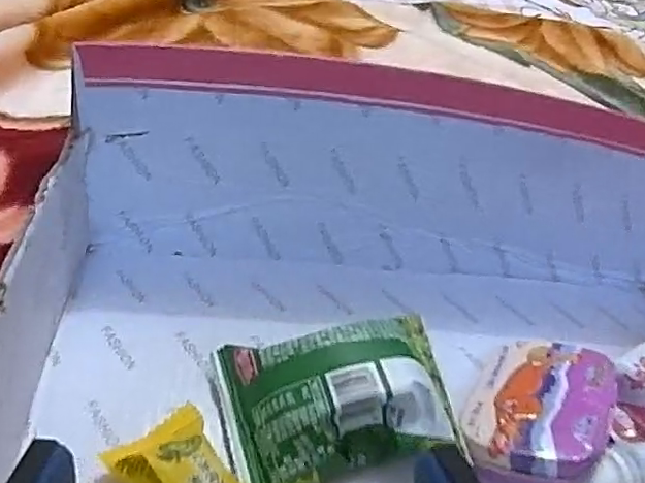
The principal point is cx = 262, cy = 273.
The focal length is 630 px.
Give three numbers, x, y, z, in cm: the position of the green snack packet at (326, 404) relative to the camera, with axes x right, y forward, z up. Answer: (2.5, 17.4, -3.3)
